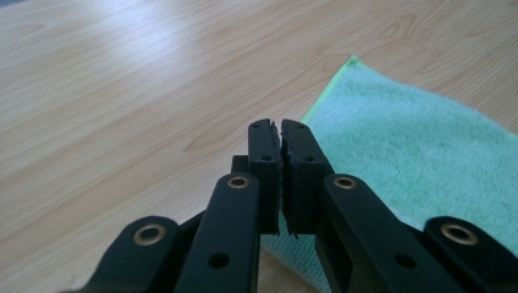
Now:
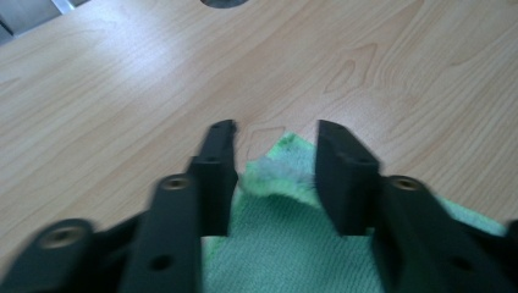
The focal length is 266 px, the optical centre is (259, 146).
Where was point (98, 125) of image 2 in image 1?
[211, 34]
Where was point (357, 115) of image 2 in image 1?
[401, 55]
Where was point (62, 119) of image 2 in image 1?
[182, 26]
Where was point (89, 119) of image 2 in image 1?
[203, 29]
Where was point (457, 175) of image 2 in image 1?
[468, 98]
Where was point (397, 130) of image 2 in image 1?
[428, 68]
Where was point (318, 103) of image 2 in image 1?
[373, 44]
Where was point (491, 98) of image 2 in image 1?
[494, 59]
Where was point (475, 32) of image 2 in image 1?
[486, 18]
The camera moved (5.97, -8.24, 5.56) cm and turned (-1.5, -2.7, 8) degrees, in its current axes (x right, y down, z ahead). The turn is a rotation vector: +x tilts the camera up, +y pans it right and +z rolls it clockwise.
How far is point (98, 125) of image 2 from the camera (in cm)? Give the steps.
Match in image 1: (211, 34)
Lens distortion: small
Corrected for the turn = (211, 34) rotated by (1.5, 2.7, -8) degrees = (208, 34)
Parallax in x = 208 - 98 = 110 px
Pixels from centre = 208 - 259 = -51 px
Depth = (focal length * move right - pixels from centre * move ahead) / parallax = (266 * 5.97 - (-51) * 5.56) / 110 = (1588.02 - (-283.56)) / 110 = 1871.58 / 110 = 17.0 cm
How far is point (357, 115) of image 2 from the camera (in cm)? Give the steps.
Match in image 1: (401, 55)
Lens distortion: small
Corrected for the turn = (401, 55) rotated by (1.5, 2.7, -8) degrees = (404, 24)
Parallax in y = 24 - 115 = -91 px
Pixels from centre = 24 - 146 = -122 px
Depth = (focal length * move down - pixels from centre * move ahead) / parallax = (266 * (-8.24) - (-122) * 5.56) / (-91) = (-2191.84 - (-678.32)) / (-91) = -1513.52 / (-91) = 16.6 cm
